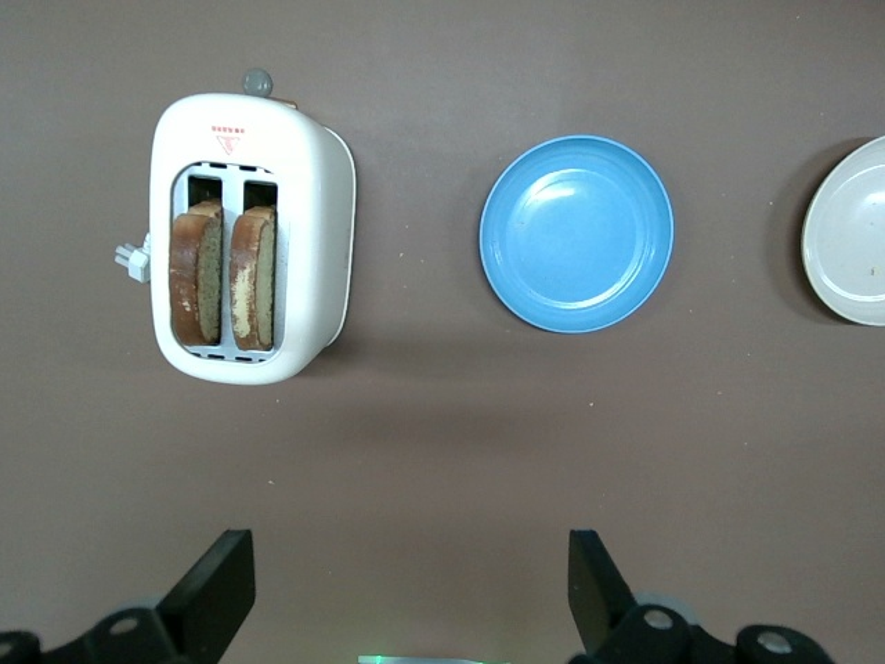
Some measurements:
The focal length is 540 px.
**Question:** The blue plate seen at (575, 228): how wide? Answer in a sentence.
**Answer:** The span of the blue plate seen at (575, 228) from edge to edge is 19.6 centimeters.

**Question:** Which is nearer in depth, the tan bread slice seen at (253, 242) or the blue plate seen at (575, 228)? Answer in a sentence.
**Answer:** Of the tan bread slice seen at (253, 242) and the blue plate seen at (575, 228), the shallower in depth is the tan bread slice.

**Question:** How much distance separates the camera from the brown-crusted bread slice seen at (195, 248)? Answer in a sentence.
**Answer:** The camera's distance to the brown-crusted bread slice seen at (195, 248) comes out to 36.6 centimeters.

